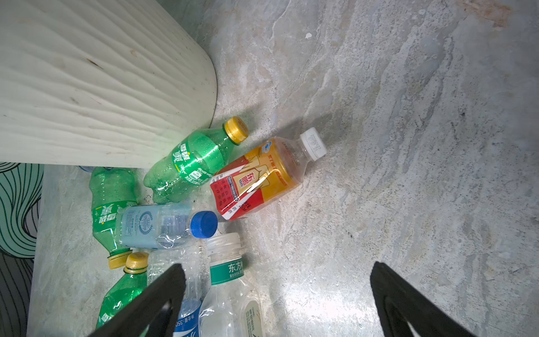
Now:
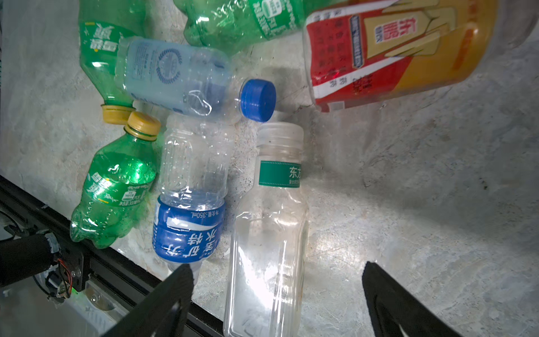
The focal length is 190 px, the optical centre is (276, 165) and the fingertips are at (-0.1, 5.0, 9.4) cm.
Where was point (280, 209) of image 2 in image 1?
[227, 299]
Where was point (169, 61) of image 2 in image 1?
[145, 220]
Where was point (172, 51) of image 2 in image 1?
[147, 213]
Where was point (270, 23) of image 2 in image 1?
[198, 180]
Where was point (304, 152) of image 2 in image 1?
[244, 247]
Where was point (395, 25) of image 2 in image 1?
[246, 177]
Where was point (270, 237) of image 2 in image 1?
[223, 325]
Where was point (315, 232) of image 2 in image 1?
[269, 307]
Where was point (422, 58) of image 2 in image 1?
[265, 187]
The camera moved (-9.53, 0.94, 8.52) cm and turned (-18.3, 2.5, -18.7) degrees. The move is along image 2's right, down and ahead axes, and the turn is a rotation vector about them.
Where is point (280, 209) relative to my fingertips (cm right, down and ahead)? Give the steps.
Match in image 1: (227, 299)
Lens distortion: small
Without the rotation = (227, 299) rotated by (18.3, -2.5, 18.7) degrees = (199, 205)
Shift in x = 199 − 280 = -81 px
Pixels from centre = 199 − 276 = -77 px
Depth = (focal length × move right − pixels from centre × move ahead) / shift = (190 × (-9.53) − (-77) × 8.52) / (-81) = (-1810.7 − (-656.04)) / (-81) = -1154.66 / (-81) = 14.3 cm
Right of the camera ≈ 0.3 cm
Down from the camera ≈ 3.1 cm
From the fingertips = (right, down, depth) − fingertips = (0.3, 3.1, 14.3) − (-0.1, 5.0, 9.4) = (0.4, -1.9, 4.9) cm
Is that point where the fingertips would close? no
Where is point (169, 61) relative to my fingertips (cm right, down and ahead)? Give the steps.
Match in image 1: (145, 220)
Lens distortion: small, but non-square pixels can throw off triangulation
Depth ≈ 16.0 cm
Right of the camera ≈ -9.0 cm
Down from the camera ≈ -8.2 cm
From the fingertips = (right, down, depth) − fingertips = (-9.0, -8.2, 16.0) − (-0.1, 5.0, 9.4) = (-8.9, -13.2, 6.6) cm
Is that point where the fingertips would close? no
